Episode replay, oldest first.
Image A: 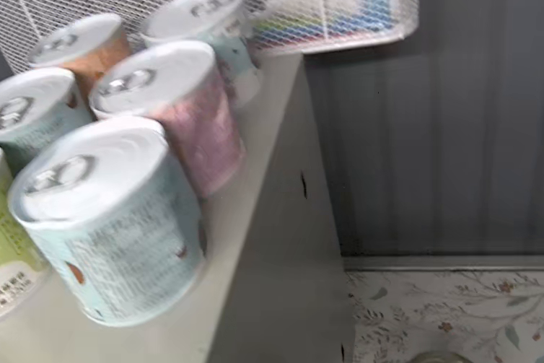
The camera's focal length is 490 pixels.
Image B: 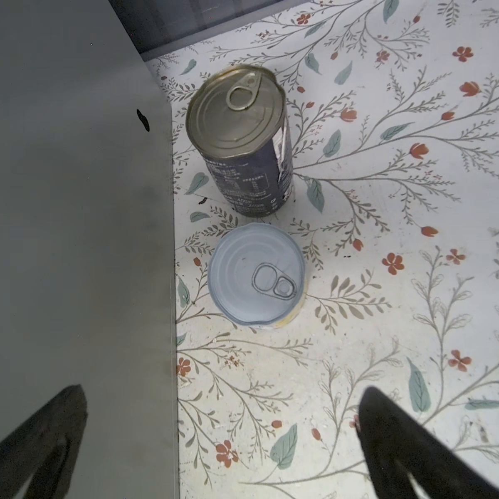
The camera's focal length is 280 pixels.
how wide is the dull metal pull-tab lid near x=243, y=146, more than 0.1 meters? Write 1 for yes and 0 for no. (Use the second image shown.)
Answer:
0
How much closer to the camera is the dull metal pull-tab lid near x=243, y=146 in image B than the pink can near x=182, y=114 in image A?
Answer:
0.060 meters
